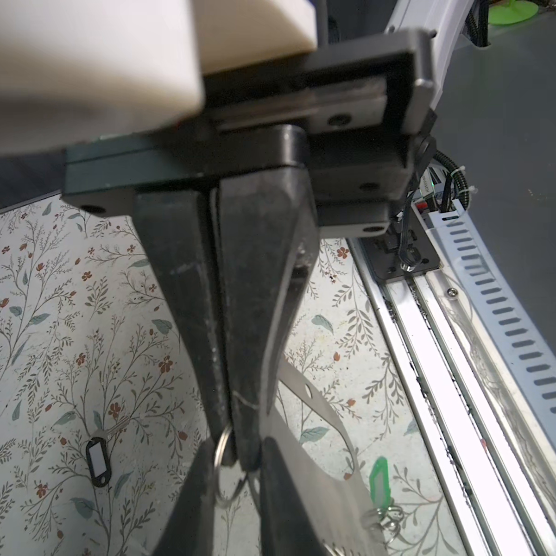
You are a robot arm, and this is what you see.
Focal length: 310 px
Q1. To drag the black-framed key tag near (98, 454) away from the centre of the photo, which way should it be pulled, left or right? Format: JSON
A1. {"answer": "left"}

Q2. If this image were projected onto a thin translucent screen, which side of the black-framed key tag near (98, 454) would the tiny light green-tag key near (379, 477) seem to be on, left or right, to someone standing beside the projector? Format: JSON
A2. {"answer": "right"}

